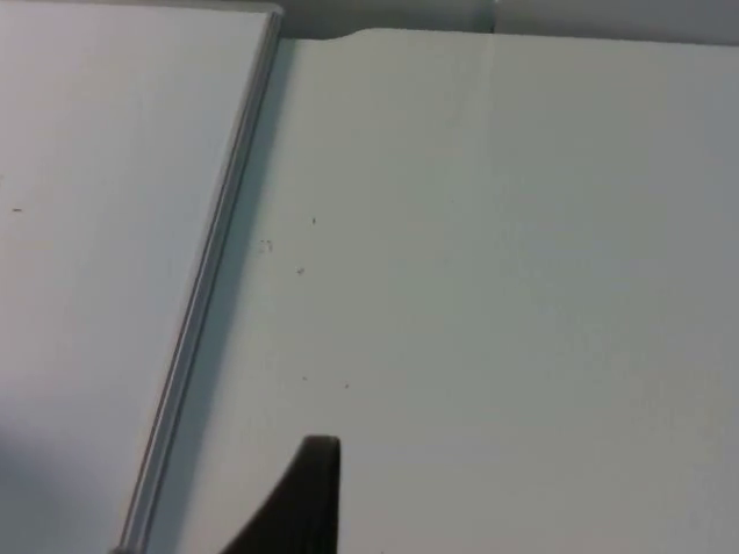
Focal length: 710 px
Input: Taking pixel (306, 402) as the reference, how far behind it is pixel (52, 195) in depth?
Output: ~4.4 inches
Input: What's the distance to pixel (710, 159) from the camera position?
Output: ~23.3 inches
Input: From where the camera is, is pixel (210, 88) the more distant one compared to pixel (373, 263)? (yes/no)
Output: Yes
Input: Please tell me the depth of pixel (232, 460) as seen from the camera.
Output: ~16.1 inches
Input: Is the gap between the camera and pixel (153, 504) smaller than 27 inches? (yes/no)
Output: Yes
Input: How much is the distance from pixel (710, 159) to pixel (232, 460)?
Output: ~17.8 inches
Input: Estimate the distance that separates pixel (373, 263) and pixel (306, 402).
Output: ~4.9 inches
